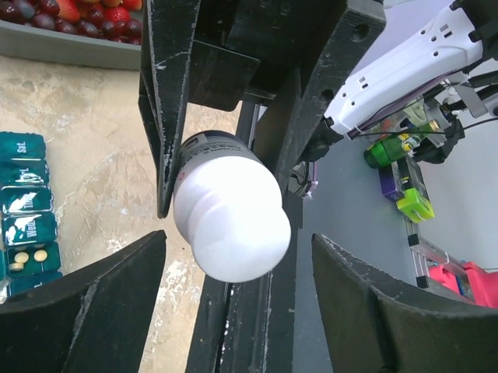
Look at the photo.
1. How much jaw opening does the round white cap at <239, 238> require (cm)?
around 3.8 cm
2. how far is it the round white cap at <239, 238> to the bottle at <230, 217>
Measure in cm.
around 0.9 cm
3. How far away does the round white cap at <239, 238> sit from the point where this was shot (cm)?
around 11.2 cm
4. Compute the depth of the bottle at <230, 217> in camera coordinates. Measure in cm.
around 11.1 cm
